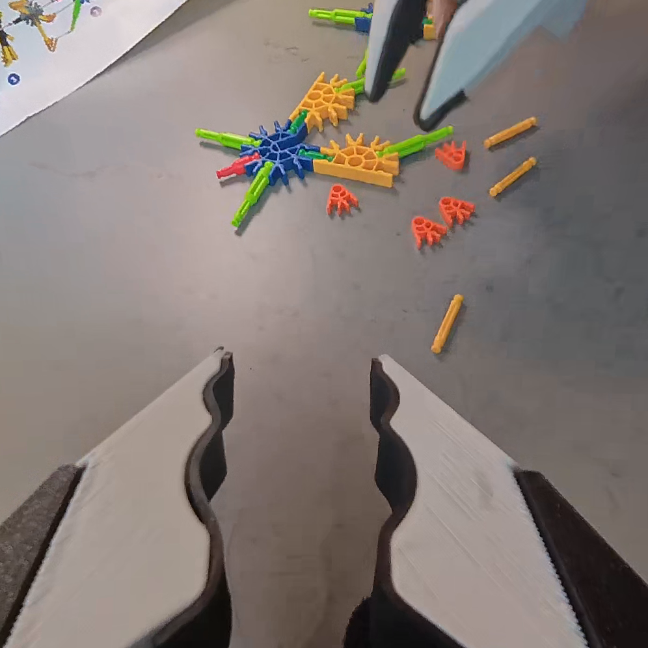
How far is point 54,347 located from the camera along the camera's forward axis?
0.221m

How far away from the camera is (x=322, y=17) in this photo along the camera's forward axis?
13.16 inches

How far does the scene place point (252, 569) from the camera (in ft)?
0.515

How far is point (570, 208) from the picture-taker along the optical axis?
23.6 cm

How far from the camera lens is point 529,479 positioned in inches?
3.55

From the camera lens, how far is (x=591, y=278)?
212mm

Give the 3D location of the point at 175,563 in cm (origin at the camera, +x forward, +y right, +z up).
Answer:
(7.1, -2.2, -3.6)

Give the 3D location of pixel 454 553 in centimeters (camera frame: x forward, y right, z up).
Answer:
(7.4, 1.9, -3.5)

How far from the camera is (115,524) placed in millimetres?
77

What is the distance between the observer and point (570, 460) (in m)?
0.169

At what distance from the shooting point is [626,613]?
0.065m

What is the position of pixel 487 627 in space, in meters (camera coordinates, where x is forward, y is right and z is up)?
(0.062, 0.021, -0.040)
